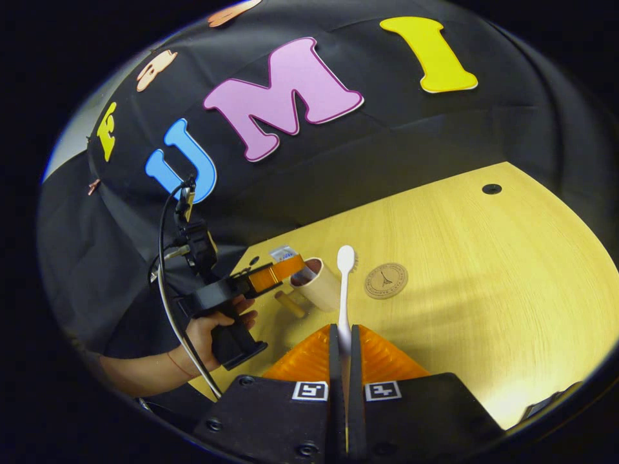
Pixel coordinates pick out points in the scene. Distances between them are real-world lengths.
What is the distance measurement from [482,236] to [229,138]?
67.3 centimetres

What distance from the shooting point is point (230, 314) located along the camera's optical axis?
25.3 cm

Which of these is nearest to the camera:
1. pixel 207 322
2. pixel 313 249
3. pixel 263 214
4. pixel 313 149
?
pixel 207 322

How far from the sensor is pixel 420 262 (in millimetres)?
349

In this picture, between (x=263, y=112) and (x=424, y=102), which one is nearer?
(x=424, y=102)

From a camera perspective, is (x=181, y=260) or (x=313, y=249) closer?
(x=313, y=249)

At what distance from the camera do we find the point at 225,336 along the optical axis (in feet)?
0.774

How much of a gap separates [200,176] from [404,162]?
2.113 ft

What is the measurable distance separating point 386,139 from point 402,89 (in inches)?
6.56

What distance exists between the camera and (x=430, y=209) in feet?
1.478

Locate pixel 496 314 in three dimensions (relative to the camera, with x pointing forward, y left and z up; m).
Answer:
(0.176, -0.255, -0.130)

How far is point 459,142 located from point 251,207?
2.322 ft

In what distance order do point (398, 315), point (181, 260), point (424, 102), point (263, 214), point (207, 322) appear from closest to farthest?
point (207, 322), point (398, 315), point (424, 102), point (263, 214), point (181, 260)

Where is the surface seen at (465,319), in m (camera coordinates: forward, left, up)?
(0.207, -0.216, -0.142)

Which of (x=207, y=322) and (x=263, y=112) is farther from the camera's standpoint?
(x=263, y=112)

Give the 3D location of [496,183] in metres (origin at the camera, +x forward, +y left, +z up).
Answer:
(0.351, -0.466, 0.148)

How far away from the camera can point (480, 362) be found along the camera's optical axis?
0.457 ft

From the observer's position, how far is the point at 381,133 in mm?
457

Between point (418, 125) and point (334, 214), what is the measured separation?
16.72 inches

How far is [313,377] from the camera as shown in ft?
0.231

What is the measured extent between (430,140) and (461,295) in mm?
448

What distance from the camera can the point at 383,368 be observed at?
72mm

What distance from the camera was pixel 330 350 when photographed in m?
0.094
